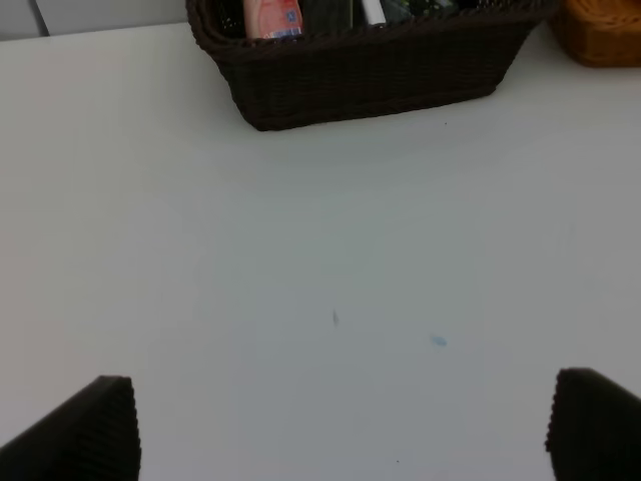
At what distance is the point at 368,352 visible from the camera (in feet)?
1.249

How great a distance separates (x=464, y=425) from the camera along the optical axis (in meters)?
0.353

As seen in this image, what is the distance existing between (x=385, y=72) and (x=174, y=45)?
8.37 inches

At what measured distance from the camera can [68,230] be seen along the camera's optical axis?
43.9 cm

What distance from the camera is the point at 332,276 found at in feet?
1.361

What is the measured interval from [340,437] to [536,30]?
1.392 feet

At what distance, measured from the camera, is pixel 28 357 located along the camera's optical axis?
0.381 meters

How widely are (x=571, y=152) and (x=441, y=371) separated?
0.725ft

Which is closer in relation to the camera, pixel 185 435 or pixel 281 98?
pixel 185 435

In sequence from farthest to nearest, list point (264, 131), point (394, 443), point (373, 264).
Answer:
1. point (264, 131)
2. point (373, 264)
3. point (394, 443)

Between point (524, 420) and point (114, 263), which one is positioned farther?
point (114, 263)

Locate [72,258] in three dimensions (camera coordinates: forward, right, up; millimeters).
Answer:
(425, -171, -14)

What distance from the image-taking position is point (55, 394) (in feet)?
1.201

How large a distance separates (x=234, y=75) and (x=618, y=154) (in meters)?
0.302

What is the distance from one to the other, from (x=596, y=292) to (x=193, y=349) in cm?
26.5

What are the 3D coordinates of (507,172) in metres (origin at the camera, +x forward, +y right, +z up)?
(0.471, 0.144, 0.050)

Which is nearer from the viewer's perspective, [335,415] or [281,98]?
[335,415]

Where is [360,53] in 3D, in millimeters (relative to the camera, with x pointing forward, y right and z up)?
(445, 29, 134)

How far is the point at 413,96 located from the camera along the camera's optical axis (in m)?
0.498

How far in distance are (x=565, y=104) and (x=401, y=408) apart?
0.305m

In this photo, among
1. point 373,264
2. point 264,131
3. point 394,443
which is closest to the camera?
point 394,443

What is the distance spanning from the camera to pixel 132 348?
0.384 metres

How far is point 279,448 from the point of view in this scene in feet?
1.133
